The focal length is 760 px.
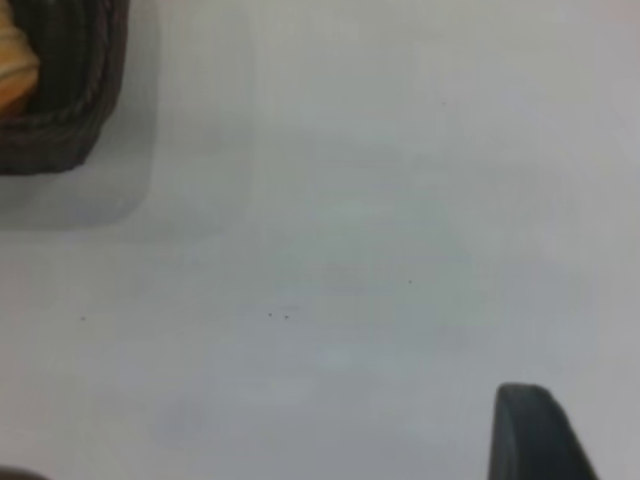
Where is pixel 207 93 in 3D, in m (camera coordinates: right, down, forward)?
(-0.075, -0.098, 0.508)

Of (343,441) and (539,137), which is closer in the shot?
(343,441)

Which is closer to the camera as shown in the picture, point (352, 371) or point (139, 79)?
point (352, 371)

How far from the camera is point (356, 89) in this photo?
52.0 centimetres

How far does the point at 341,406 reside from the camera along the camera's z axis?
419 millimetres

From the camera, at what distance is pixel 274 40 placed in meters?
0.533

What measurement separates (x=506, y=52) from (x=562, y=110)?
0.195 ft

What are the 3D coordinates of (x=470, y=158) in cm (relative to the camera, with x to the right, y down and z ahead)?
(9.8, -5.3, 50.2)

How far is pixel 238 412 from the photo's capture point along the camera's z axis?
41.3 centimetres

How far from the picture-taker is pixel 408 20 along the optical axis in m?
0.551

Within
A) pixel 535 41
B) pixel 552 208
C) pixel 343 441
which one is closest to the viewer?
pixel 343 441

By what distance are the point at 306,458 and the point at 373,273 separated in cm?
11.7

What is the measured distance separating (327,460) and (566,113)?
287 mm

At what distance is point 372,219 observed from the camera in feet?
1.560

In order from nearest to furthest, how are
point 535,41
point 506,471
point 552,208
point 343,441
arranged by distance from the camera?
point 506,471 < point 343,441 < point 552,208 < point 535,41

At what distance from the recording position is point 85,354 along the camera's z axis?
1.381 feet

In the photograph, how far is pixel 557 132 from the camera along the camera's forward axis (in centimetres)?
51.7

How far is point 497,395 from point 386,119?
0.195 meters

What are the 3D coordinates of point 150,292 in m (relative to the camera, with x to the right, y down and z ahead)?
(-0.098, 0.031, 0.441)

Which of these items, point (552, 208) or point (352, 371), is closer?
point (352, 371)

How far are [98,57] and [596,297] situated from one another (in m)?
0.316

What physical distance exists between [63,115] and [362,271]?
191 mm

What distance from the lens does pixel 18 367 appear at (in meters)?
0.415
